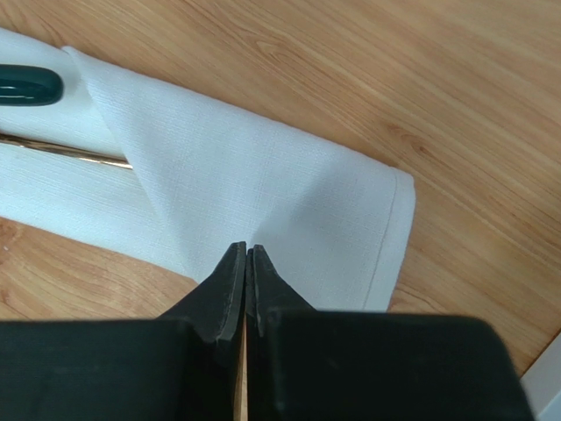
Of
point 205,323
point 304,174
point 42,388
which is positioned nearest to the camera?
point 42,388

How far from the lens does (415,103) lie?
7.24 inches

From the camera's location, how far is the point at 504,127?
185 millimetres

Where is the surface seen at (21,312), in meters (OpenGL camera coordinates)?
(-0.142, -0.056, -0.194)

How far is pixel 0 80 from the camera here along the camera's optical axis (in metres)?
0.135

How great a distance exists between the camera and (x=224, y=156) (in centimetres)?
16.4

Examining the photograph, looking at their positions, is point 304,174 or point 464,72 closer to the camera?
point 304,174

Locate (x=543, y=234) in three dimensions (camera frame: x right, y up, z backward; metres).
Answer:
(0.123, -0.011, -0.189)

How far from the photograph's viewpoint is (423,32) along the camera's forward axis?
181 mm

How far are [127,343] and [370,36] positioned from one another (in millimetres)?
185

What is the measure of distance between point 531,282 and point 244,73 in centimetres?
17.0

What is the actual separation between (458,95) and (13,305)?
0.253 meters

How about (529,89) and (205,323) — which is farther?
(529,89)

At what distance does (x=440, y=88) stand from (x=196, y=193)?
124 mm

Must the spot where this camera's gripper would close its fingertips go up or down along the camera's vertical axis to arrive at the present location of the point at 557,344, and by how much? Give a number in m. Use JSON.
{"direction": "down", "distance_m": 0.046}

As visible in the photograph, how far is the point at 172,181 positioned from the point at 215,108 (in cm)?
3.8

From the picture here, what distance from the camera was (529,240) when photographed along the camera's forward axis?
0.621 ft

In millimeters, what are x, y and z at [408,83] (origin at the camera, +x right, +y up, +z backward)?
(60, 60, -183)

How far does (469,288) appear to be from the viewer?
19.1cm

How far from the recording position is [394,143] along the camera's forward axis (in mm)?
186

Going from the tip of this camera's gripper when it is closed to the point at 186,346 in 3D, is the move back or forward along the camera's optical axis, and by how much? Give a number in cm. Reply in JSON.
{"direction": "back", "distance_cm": 11.2}

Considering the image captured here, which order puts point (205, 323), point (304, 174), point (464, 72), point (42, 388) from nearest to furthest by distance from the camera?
point (42, 388) < point (205, 323) < point (304, 174) < point (464, 72)

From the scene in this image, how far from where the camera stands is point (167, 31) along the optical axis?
0.181 m

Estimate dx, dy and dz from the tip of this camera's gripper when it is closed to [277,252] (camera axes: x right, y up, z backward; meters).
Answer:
(0.013, -0.001, -0.015)

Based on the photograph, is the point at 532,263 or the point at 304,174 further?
the point at 532,263

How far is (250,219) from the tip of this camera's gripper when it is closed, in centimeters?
2.0

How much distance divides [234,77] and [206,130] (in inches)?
1.45
